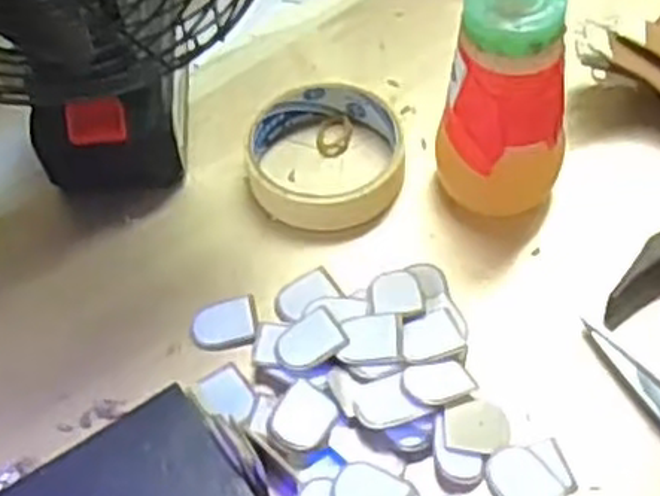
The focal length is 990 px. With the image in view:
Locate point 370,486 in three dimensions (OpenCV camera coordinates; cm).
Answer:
(1.8, 10.4, 43.2)

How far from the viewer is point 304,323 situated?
475 millimetres

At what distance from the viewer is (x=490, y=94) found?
0.451m

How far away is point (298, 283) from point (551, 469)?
0.155 m

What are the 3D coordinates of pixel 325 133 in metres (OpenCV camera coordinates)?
(-0.003, -0.065, 0.559)

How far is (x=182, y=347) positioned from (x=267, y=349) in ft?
0.154

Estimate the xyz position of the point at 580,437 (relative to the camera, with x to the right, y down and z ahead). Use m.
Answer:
(0.113, 0.085, 0.445)

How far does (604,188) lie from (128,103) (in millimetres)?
252

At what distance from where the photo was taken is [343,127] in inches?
22.02

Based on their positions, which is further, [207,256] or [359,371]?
[207,256]

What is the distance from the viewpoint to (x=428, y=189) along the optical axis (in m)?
0.533

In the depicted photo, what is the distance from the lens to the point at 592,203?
51.9cm

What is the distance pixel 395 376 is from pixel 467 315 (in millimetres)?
59

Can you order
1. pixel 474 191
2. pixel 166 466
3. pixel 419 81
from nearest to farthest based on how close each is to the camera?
pixel 166 466 → pixel 474 191 → pixel 419 81

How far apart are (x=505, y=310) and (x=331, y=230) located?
0.334 ft

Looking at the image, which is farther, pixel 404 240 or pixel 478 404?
pixel 404 240

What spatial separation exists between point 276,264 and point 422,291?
0.081 meters

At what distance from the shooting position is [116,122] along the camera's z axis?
50.0 cm

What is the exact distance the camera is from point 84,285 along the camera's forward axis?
1.690ft

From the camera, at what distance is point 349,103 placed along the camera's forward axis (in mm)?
556

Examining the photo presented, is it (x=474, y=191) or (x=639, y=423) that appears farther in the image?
(x=474, y=191)

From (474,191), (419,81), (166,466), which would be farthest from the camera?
(419,81)

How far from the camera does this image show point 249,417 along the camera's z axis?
450 millimetres
